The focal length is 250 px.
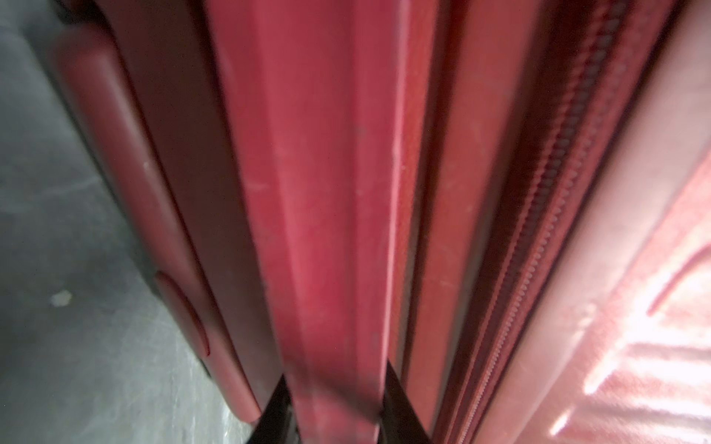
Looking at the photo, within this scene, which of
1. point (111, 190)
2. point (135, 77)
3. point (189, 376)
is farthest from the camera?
point (189, 376)

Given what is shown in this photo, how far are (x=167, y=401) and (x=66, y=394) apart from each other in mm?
46

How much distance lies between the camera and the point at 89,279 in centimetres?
8.2

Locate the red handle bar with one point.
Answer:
(330, 250)

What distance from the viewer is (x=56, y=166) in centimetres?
7.2

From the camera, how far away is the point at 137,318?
3.85 inches

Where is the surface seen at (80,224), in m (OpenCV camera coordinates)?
(-0.084, 0.000, 0.078)

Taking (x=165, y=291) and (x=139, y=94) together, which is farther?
(x=165, y=291)

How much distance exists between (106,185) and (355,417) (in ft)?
0.347

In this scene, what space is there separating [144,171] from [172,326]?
78 millimetres

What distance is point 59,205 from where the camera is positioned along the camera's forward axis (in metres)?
0.073

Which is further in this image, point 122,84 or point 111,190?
point 111,190

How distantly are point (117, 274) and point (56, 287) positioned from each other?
0.056 ft

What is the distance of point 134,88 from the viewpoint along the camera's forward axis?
0.197ft

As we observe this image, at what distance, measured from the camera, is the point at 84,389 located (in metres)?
0.081

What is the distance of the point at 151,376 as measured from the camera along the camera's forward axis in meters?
0.105

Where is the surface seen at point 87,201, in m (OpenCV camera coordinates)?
(-0.083, -0.007, 0.080)

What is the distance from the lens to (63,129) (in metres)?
0.073
